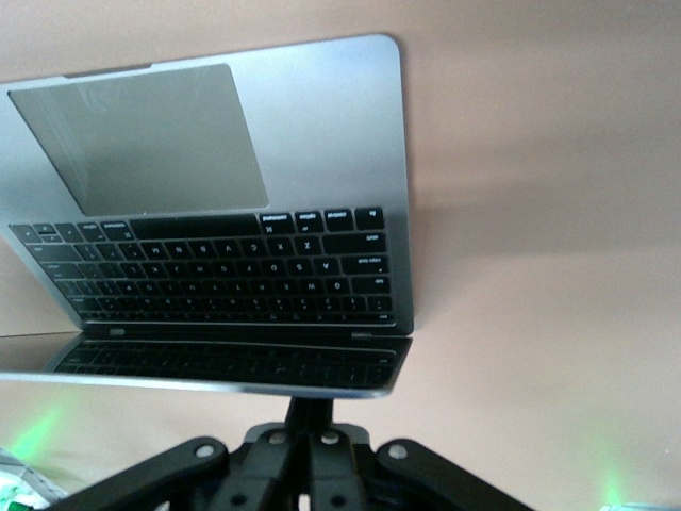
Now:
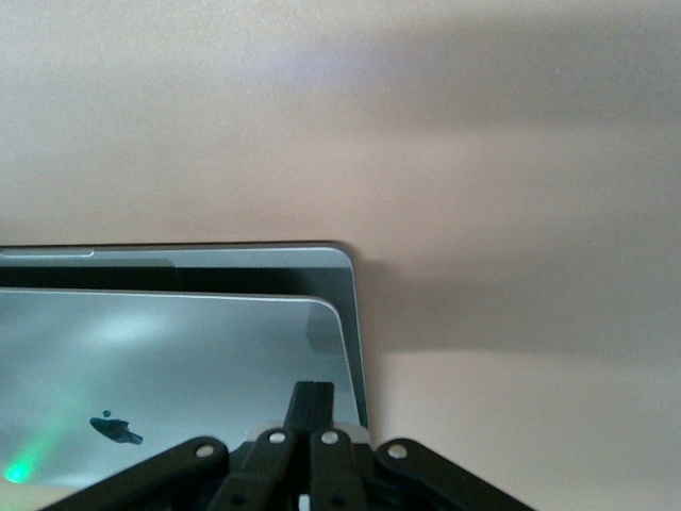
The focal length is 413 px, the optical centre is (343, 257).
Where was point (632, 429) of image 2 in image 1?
[645, 218]
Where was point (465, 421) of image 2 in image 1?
[496, 223]
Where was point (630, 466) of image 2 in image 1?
[640, 258]
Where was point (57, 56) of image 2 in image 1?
out of view
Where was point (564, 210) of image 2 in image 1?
out of view
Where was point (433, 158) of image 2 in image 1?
out of view
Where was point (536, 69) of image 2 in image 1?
out of view
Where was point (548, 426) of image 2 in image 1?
[570, 222]
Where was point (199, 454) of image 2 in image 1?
on the gripper
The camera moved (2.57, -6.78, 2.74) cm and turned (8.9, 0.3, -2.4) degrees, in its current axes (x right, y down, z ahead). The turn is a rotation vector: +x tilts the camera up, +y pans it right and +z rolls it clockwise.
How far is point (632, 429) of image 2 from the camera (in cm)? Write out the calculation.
Match in image 1: (645, 218)
Lens distortion: small
Corrected for the turn = (645, 218) rotated by (-8.9, -0.3, 2.4) degrees = (642, 295)
Parallax in y = 295 − 429 = -134 px
Pixels from centre = 295 − 257 = 38 px
Depth = (focal length × move down − pixels from centre × move ahead) ÷ parallax = (413 × (-6.78) − 38 × 2.74) ÷ (-134) = (-2800.14 − 104.12) ÷ (-134) = -2904.26 ÷ (-134) = 21.7 cm
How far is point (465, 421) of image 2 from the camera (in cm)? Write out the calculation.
Match in image 1: (496, 223)
Lens distortion: small
Corrected for the turn = (496, 223) rotated by (-8.9, -0.3, 2.4) degrees = (494, 294)
Parallax in y = 294 − 421 = -127 px
Pixels from centre = 294 − 257 = 37 px
Depth = (focal length × move down − pixels from centre × move ahead) ÷ parallax = (413 × (-6.78) − 37 × 2.74) ÷ (-127) = (-2800.14 − 101.38) ÷ (-127) = -2901.52 ÷ (-127) = 22.8 cm
